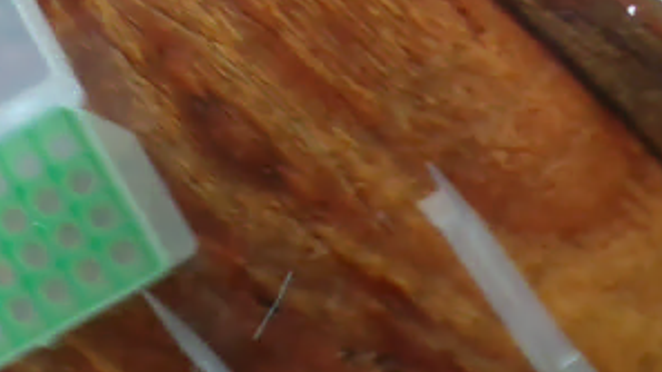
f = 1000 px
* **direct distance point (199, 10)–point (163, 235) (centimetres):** 12.8
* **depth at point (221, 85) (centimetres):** 56.7
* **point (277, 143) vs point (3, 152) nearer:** point (3, 152)
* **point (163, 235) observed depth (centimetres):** 54.5
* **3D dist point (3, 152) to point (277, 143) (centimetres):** 17.1
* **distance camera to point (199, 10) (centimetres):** 56.7
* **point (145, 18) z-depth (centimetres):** 56.8
